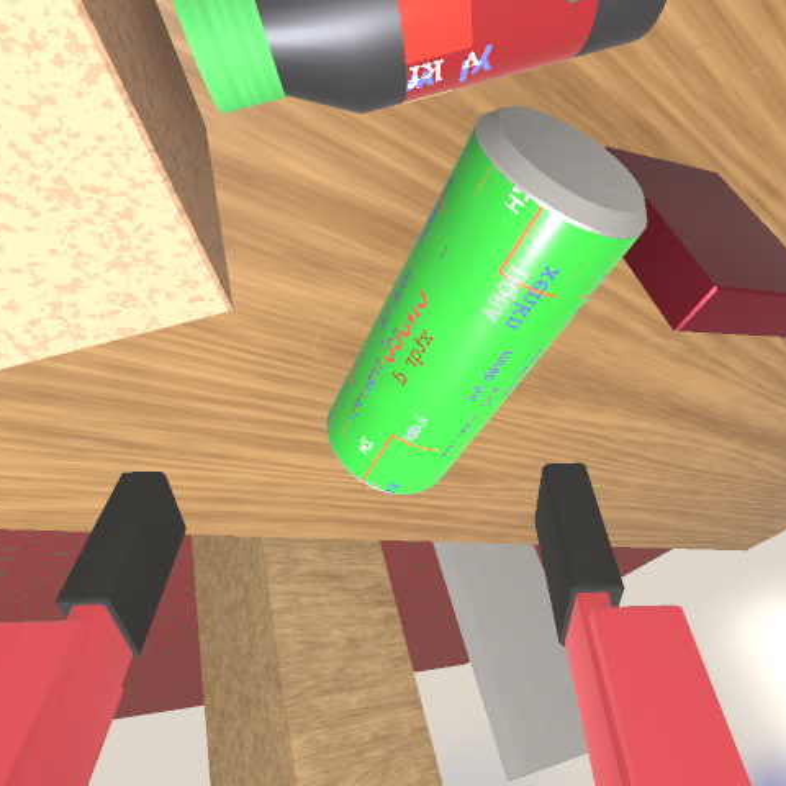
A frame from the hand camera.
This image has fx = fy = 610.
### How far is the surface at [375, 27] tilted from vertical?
roughly 85 degrees

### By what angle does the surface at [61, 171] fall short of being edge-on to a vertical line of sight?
roughly 90 degrees

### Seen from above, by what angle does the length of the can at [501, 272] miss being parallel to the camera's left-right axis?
roughly 67 degrees

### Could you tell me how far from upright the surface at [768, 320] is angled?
roughly 90 degrees

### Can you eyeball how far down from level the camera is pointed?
roughly 34 degrees

